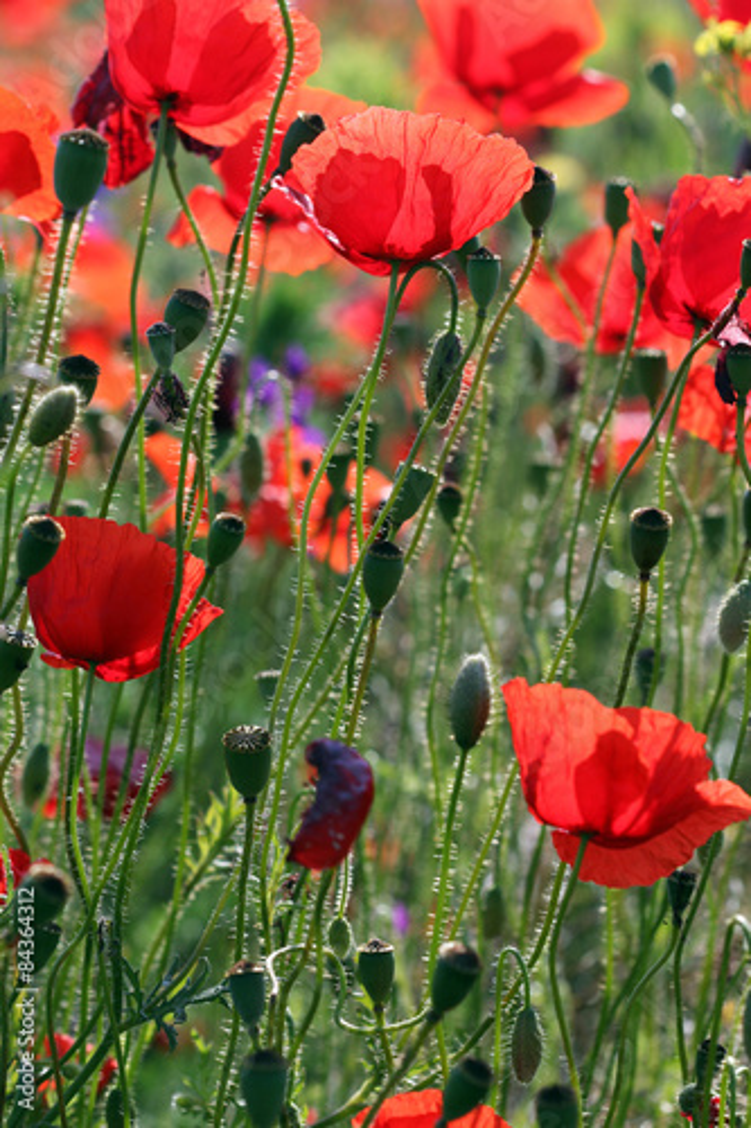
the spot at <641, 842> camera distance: 52.3 cm
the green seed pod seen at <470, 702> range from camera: 56.4 cm
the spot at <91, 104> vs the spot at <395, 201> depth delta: 9.2 cm
